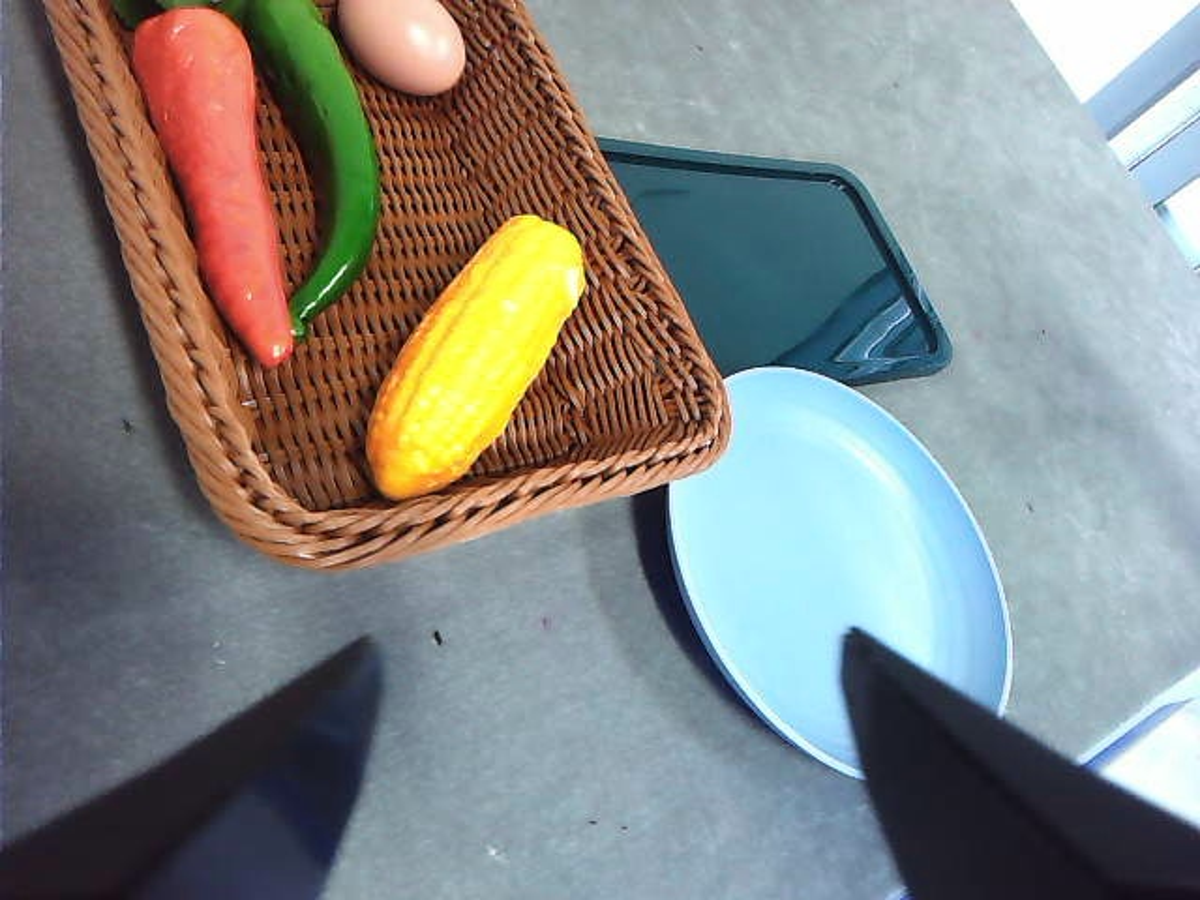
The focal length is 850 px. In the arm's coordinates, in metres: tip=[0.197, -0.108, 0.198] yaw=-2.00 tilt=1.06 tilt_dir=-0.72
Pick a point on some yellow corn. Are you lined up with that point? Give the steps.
Yellow corn: pixel (475, 355)
Where the gripper would land, going straight down: (341, 875)
Gap right in the picture ≈ 0.004 m
Gap up in the picture ≈ 0.156 m
Picture right, in the arm's axes = (cos(yaw), sin(yaw)) = (cos(-2.00), sin(-2.00)) = (-0.416, -0.909)
Picture up, in the arm's axes = (-sin(yaw), cos(yaw)) = (0.909, -0.416)
Move = gap right * picture right + gap up * picture up = 0.004 * (-0.416, -0.909) + 0.156 * (0.909, -0.416) = (0.140, -0.069) m
Target = tip + move = (0.197, -0.108) + (0.140, -0.069) = (0.337, -0.177) m
Distance to move = sqrt(0.140^2 + (-0.069)^2) = 0.156 m
Lined up (within 0.02 m)? 0.156 >= 0.02, so no
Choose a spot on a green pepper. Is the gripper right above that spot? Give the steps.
Green pepper: pixel (325, 120)
Where the gripper would land, going straight down: (341, 875)
Gap right in the picture ≈ -0.066 m
Gap up in the picture ≈ 0.257 m
Picture right, in the arm's axes = (cos(yaw), sin(yaw)) = (cos(-2.00), sin(-2.00)) = (-0.416, -0.909)
Picture up, in the arm's axes = (-sin(yaw), cos(yaw)) = (0.909, -0.416)
Move = gap right * picture right + gap up * picture up = -0.066 * (-0.416, -0.909) + 0.257 * (0.909, -0.416) = (0.261, -0.047) m
Target = tip + move = (0.197, -0.108) + (0.261, -0.047) = (0.458, -0.155) m
Distance to move = sqrt(0.261^2 + (-0.047)^2) = 0.265 m
Lined up (within 0.02 m)? 0.265 >= 0.02, so no
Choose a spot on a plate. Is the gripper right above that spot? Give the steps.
Plate: pixel (825, 544)
Where the gripper would land, going straight down: (341, 875)
Gap right in the picture ≈ 0.208 m
Gap up in the picture ≈ 0.163 m
Picture right, in the arm's axes = (cos(yaw), sin(yaw)) = (cos(-2.00), sin(-2.00)) = (-0.416, -0.909)
Picture up, in the arm's axes = (-sin(yaw), cos(yaw)) = (0.909, -0.416)
Move = gap right * picture right + gap up * picture up = 0.208 * (-0.416, -0.909) + 0.163 * (0.909, -0.416) = (0.062, -0.257) m
Target = tip + move = (0.197, -0.108) + (0.062, -0.257) = (0.259, -0.365) m
Distance to move = sqrt(0.062^2 + (-0.257)^2) = 0.264 m
Lined up (within 0.02 m)? 0.264 >= 0.02, so no
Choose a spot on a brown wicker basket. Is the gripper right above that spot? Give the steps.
Brown wicker basket: pixel (655, 394)
Where the gripper would land, going straight down: (341, 875)
Gap right in the picture ≈ 0.083 m
Gap up in the picture ≈ 0.177 m
Picture right, in the arm's axes = (cos(yaw), sin(yaw)) = (cos(-2.00), sin(-2.00)) = (-0.416, -0.909)
Picture up, in the arm's axes = (-sin(yaw), cos(yaw)) = (0.909, -0.416)
Move = gap right * picture right + gap up * picture up = 0.083 * (-0.416, -0.909) + 0.177 * (0.909, -0.416) = (0.126, -0.149) m
Target = tip + move = (0.197, -0.108) + (0.126, -0.149) = (0.323, -0.257) m
Distance to move = sqrt(0.126^2 + (-0.149)^2) = 0.195 m
Lined up (within 0.02 m)? 0.195 >= 0.02, so no
